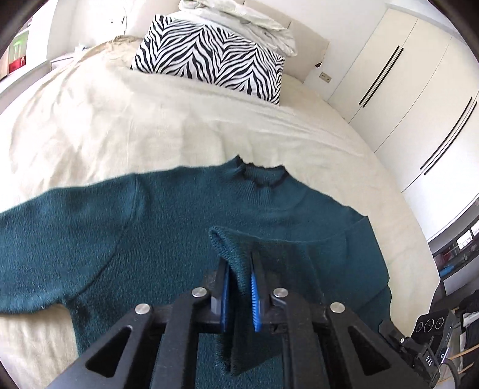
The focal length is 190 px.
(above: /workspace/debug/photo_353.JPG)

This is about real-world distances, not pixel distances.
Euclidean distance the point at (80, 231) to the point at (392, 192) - 1014 millimeters
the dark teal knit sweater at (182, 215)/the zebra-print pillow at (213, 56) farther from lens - The zebra-print pillow
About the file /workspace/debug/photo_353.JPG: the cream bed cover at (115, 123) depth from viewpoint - 263 millimeters
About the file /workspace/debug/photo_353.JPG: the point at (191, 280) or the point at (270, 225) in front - The point at (191, 280)
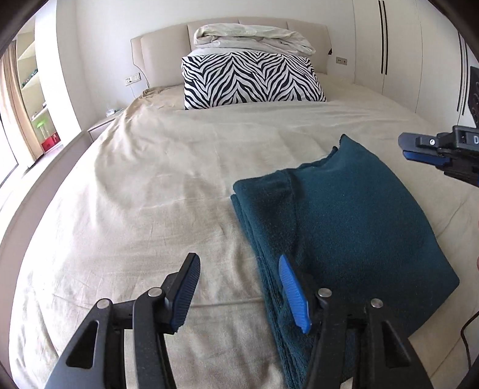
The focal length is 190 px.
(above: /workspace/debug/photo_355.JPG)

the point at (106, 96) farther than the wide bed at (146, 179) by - 1087 millimeters
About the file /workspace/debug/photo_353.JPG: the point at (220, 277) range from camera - 89 millimeters
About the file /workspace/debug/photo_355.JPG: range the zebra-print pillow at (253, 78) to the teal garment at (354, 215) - 677 millimeters
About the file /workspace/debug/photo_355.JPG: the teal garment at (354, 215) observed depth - 177 millimeters
